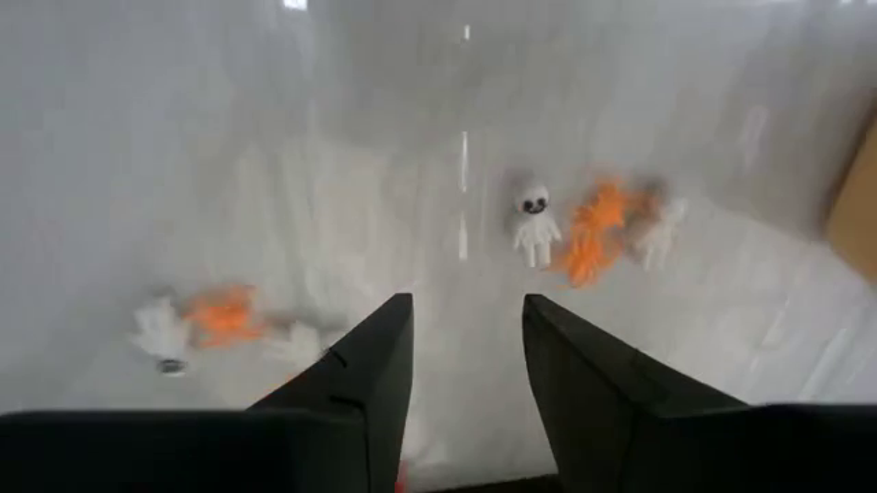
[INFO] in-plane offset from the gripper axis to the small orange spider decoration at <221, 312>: 10 cm to the left, 3 cm down.
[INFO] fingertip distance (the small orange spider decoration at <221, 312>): 12 cm.
